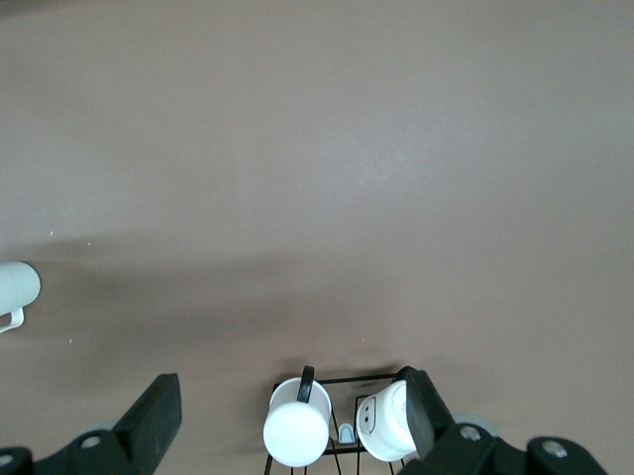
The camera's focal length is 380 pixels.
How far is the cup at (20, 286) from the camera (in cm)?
63.9
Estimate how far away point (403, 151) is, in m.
0.61
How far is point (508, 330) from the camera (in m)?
0.64
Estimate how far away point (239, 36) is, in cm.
59.1
